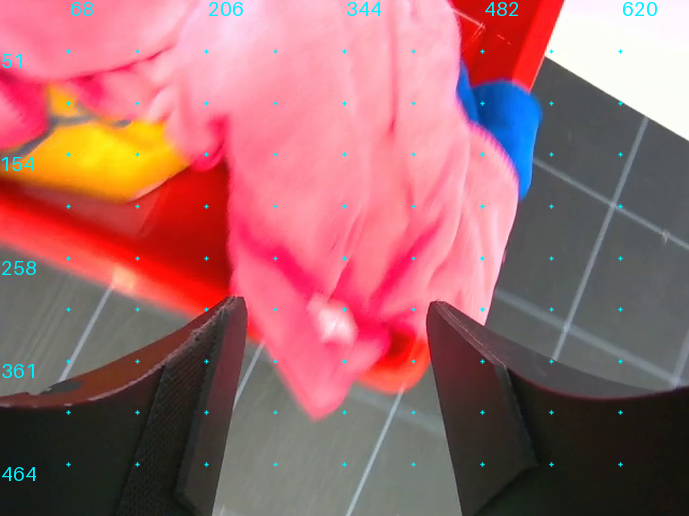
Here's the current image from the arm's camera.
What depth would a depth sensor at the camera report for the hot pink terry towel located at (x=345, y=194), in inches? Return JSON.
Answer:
{"estimate_in": 8.3}
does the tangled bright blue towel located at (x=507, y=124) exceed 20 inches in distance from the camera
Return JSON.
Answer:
{"estimate": false}
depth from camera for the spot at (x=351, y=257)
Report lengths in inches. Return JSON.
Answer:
{"estimate_in": 9.0}
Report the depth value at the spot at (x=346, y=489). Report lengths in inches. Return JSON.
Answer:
{"estimate_in": 11.4}
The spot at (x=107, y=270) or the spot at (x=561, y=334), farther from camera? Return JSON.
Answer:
{"estimate": "spot at (x=561, y=334)"}
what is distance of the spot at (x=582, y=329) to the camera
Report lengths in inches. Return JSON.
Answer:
{"estimate_in": 12.9}
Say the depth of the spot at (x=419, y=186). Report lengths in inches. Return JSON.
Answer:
{"estimate_in": 8.7}
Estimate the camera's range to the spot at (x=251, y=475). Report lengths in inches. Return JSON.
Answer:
{"estimate_in": 11.0}
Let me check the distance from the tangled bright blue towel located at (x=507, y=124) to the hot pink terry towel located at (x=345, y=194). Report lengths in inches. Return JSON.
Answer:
{"estimate_in": 4.1}
